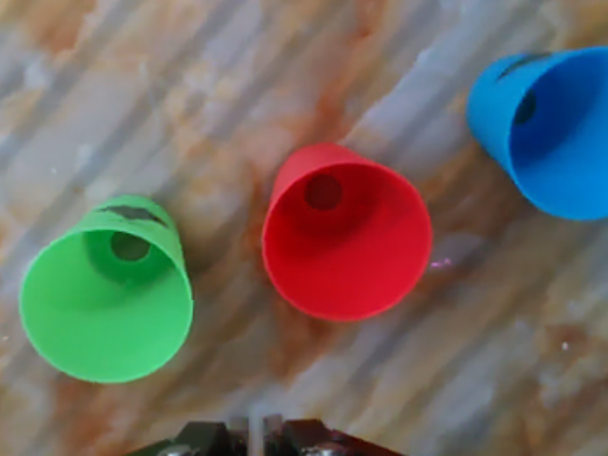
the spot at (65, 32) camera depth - 0.399 meters.
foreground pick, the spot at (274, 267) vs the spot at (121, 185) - The spot at (274, 267).
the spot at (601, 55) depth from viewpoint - 0.363 meters.
